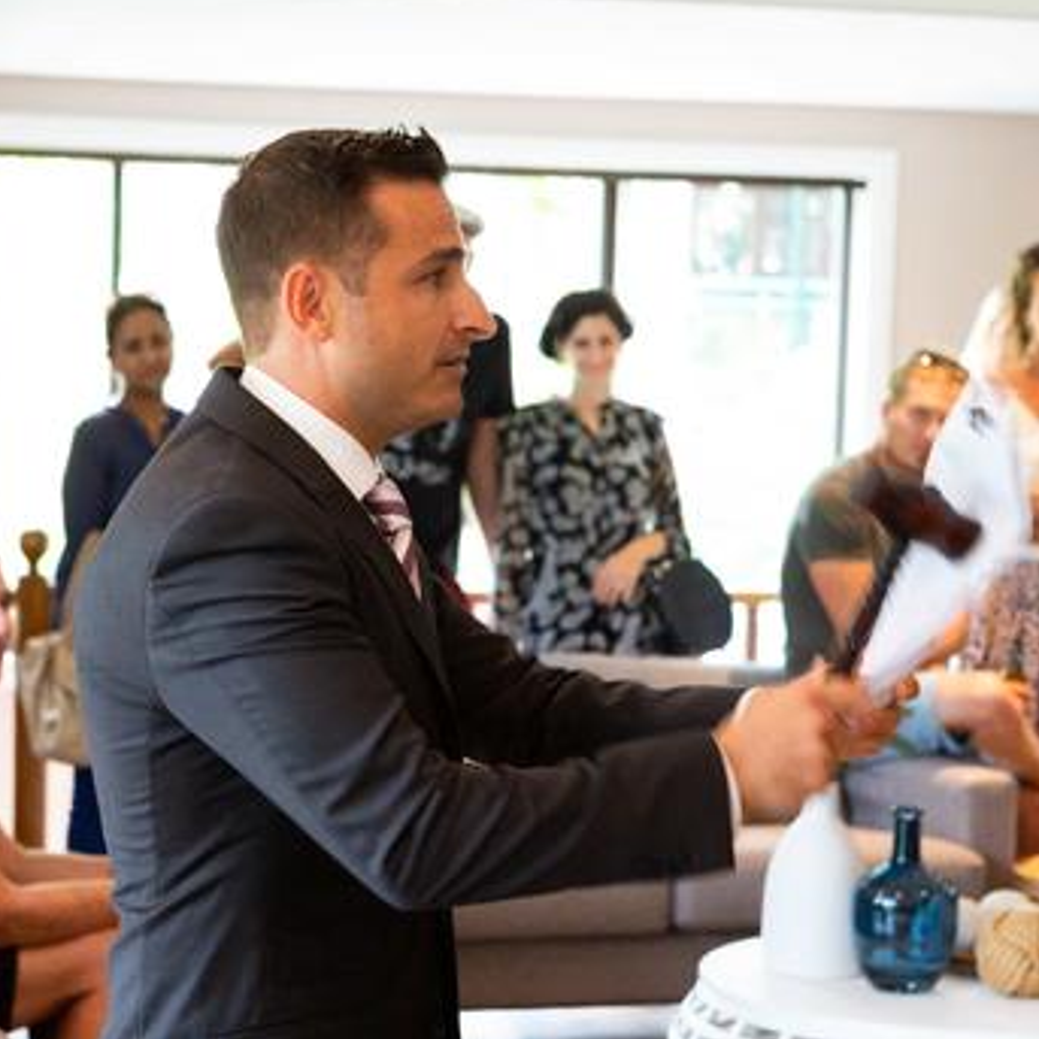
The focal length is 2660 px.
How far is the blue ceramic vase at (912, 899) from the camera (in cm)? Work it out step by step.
Endpoints: (905, 806), (905, 994)
Actual span ≈ 25.2 cm
Span in the image = 994 - 806 = 188 px
Depth = focal length × actual span / span in the image = 2660 × 25.2 / 188 = 356.6 cm
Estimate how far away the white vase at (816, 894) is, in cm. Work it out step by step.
Endpoints: (831, 786), (829, 979)
Actual span ≈ 26.5 cm
Span in the image = √((831 - 829)² + (979 - 786)²) = 193 px
Depth = focal length × actual span / span in the image = 2660 × 26.5 / 193 = 365.2 cm
